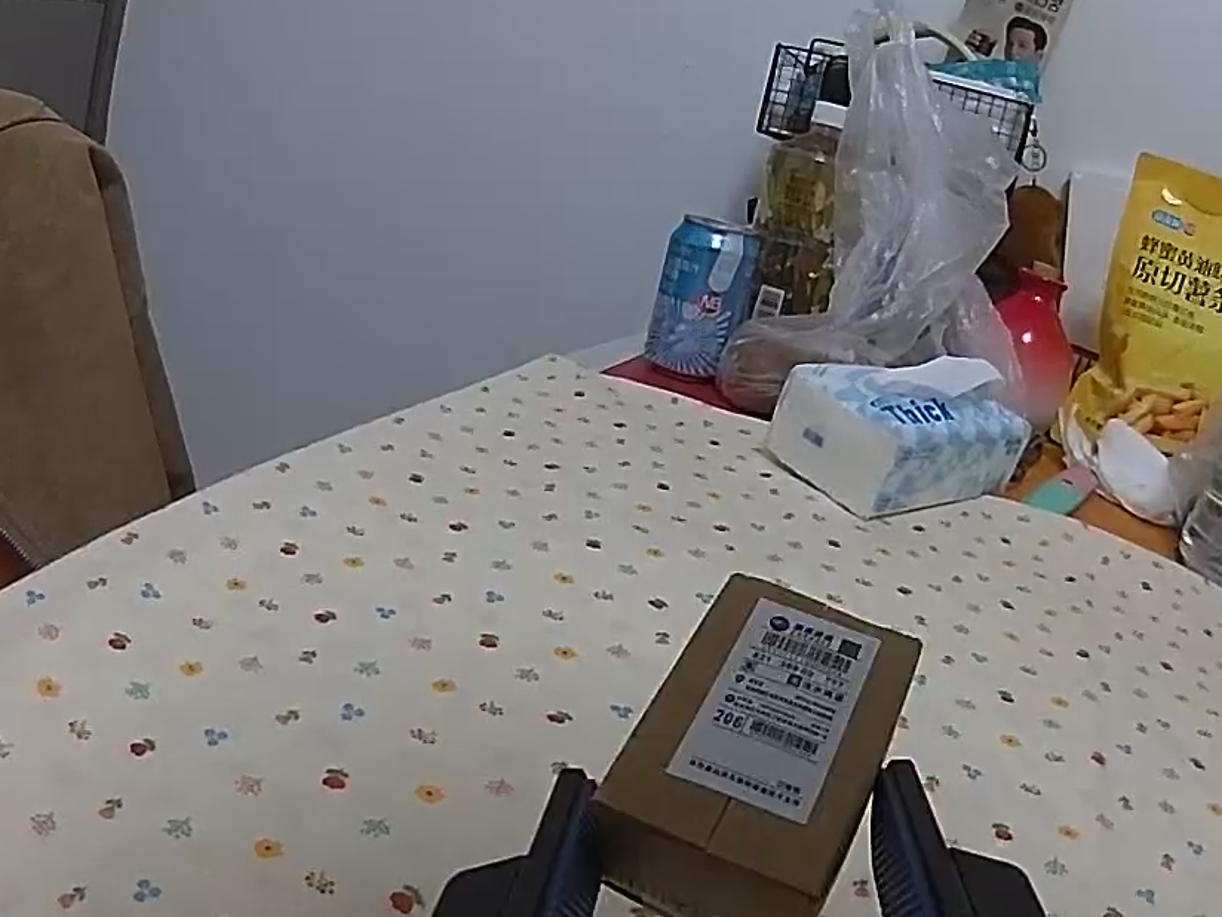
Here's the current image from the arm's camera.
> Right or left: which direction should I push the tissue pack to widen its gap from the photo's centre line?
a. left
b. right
b. right
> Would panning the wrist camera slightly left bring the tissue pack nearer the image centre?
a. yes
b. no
b. no
